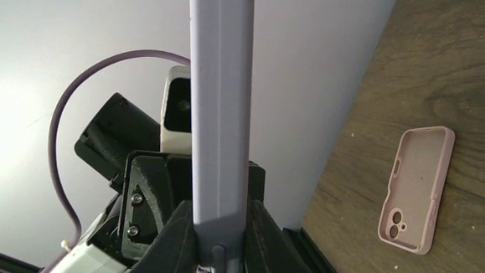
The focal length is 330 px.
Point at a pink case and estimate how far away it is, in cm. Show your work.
Location: (407, 220)
Endpoints: (402, 247), (428, 127)
Span in the image = √((428 - 402)² + (247 - 127)²) = 123 px
Real span ≈ 15.5 cm
Depth = focal length · real span / span in the image = 330 · 15.5 / 123 = 41.6 cm
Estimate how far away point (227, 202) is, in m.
0.074
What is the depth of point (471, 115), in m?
0.369
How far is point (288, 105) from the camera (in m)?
0.719
